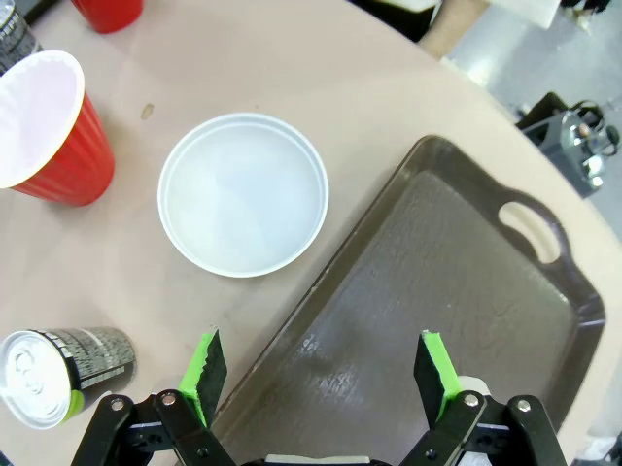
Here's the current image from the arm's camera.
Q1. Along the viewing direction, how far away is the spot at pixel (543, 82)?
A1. Somewhere near 143 centimeters.

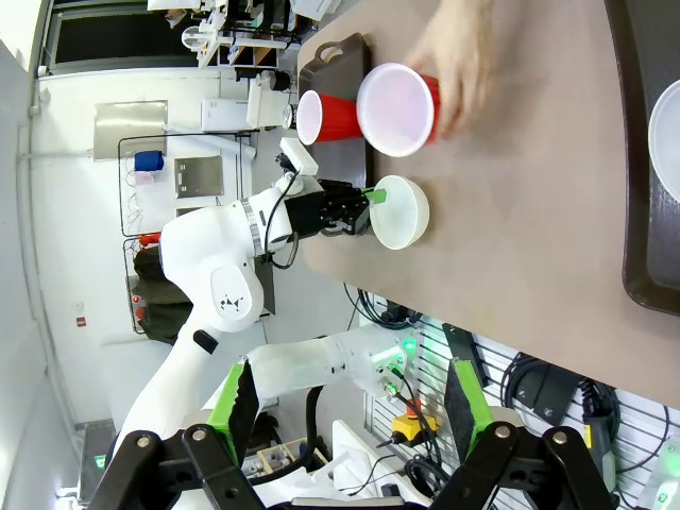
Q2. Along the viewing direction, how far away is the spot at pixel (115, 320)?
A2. Somewhere near 370 centimeters.

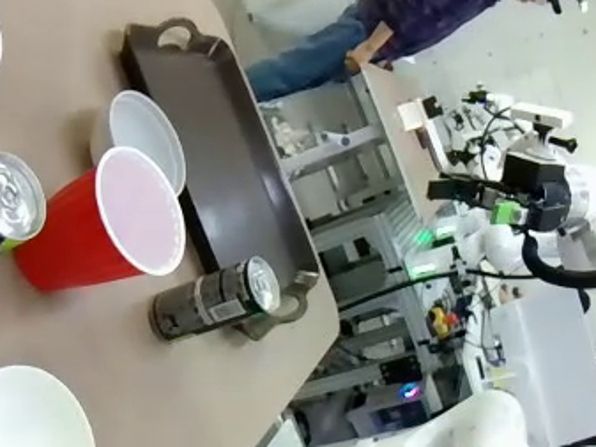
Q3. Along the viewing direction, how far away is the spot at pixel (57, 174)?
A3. Somewhere near 55 centimeters.

